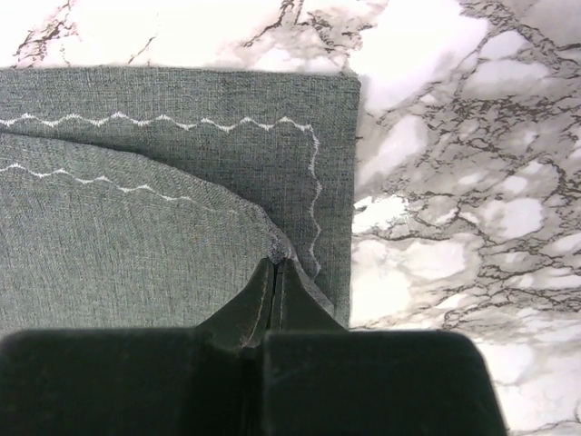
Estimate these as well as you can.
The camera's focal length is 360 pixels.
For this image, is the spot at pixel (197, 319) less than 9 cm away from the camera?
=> no
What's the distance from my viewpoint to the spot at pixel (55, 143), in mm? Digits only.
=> 170
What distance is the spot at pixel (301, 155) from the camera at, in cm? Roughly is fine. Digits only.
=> 17
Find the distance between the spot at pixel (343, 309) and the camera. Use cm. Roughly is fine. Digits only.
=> 20
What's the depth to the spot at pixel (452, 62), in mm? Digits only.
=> 153
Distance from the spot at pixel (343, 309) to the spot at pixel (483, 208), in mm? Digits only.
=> 89
